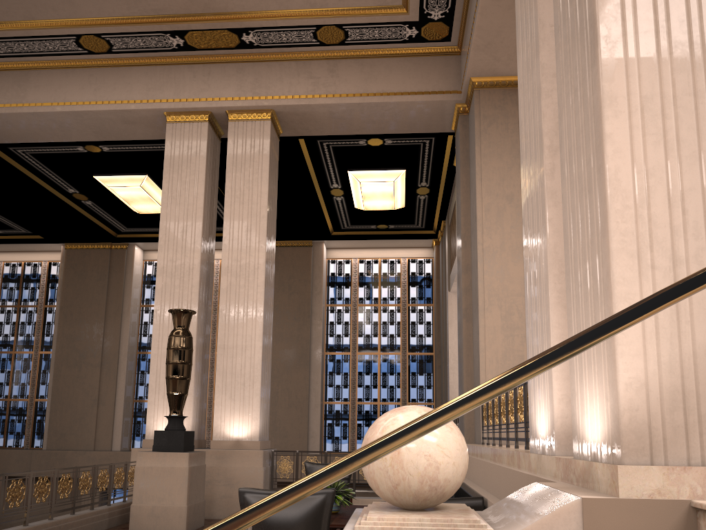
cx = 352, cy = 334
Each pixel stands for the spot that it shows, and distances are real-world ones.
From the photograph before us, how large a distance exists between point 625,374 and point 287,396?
45.0 ft

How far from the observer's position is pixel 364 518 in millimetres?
2596

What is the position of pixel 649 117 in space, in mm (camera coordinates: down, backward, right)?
(-940, -2631, 1283)

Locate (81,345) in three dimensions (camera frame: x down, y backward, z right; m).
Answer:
(0.29, -16.46, -7.35)

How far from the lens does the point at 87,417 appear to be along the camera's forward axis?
16.1 metres

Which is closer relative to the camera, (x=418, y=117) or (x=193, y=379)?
(x=193, y=379)

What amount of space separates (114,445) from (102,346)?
2.67 metres

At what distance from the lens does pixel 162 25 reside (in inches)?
360

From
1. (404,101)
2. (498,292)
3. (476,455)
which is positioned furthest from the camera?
(404,101)

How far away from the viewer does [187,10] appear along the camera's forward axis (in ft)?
29.3

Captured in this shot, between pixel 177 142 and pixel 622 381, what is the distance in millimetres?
9022

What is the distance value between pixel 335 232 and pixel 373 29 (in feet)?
23.9

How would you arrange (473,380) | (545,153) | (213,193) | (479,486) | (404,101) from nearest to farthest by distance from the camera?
(545,153), (479,486), (473,380), (404,101), (213,193)

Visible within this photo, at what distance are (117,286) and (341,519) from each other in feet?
43.4

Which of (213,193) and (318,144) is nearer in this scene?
(213,193)

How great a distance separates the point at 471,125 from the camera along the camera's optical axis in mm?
9140

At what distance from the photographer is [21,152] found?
11.8 meters

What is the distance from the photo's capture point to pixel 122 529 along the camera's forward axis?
24.7 ft

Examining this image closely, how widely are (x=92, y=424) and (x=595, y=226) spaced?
15805 millimetres

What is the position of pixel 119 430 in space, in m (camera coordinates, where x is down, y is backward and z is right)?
(2.52, -16.08, -6.18)

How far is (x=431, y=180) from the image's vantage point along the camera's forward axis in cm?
1280

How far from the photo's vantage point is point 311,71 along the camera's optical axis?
31.8 feet
